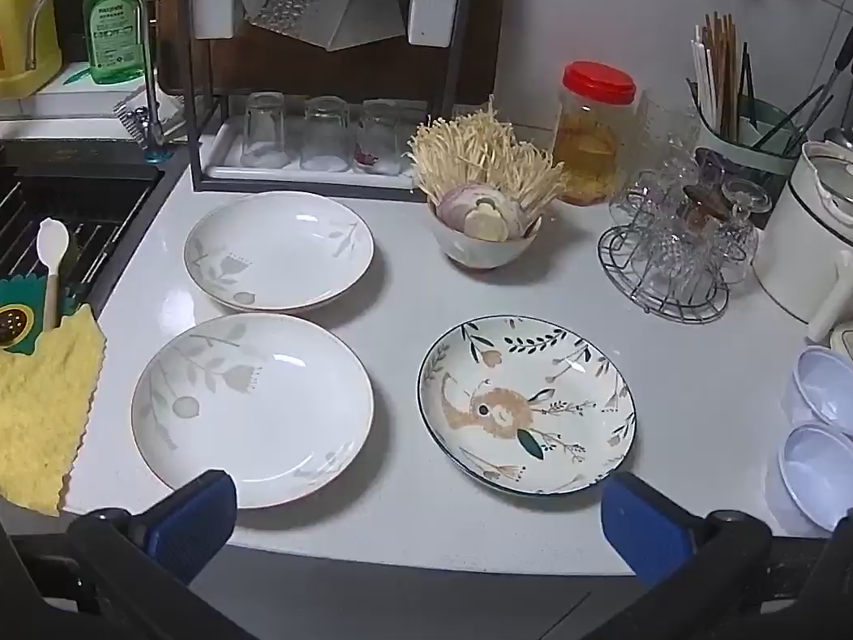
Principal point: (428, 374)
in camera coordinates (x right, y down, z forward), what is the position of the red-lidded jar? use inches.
[8.3, -10.5, 26.8]
